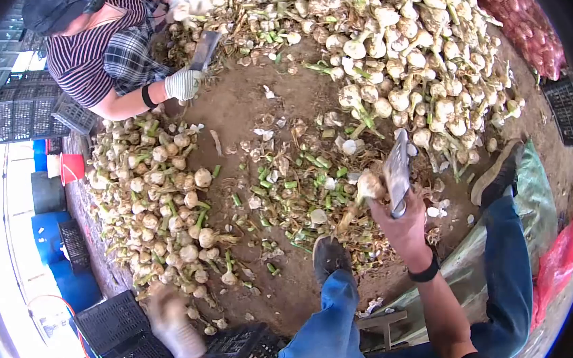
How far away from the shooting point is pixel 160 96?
0.490 meters

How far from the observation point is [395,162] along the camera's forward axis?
21.1 cm

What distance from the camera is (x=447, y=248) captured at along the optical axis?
1.468ft

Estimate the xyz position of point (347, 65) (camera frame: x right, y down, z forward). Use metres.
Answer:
(0.148, -0.269, 0.427)

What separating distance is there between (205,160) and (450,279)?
902mm

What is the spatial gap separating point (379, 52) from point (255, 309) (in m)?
0.875

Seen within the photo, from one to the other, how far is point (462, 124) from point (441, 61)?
16.0cm

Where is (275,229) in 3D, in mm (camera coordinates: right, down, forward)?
(-31, 143, 579)

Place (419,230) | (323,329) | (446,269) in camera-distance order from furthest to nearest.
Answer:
(446,269), (419,230), (323,329)

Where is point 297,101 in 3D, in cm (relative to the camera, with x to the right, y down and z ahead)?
(3.1, -20.8, 53.6)

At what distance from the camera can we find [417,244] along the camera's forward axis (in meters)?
0.272

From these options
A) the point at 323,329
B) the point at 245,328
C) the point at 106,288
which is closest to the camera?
the point at 323,329

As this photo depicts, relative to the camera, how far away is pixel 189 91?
49.8 cm

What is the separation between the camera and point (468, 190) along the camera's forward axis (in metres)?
0.428

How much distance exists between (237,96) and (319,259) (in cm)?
51.8

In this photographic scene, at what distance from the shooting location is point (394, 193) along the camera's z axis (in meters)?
0.250

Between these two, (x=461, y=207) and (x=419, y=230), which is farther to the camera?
(x=461, y=207)

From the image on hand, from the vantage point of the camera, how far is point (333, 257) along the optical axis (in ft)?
1.642

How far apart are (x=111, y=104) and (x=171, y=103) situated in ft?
0.914

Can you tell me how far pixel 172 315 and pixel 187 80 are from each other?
0.563 meters

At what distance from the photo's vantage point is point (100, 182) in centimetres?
60.2

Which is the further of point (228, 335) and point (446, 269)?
point (228, 335)

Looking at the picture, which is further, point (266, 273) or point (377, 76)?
point (266, 273)
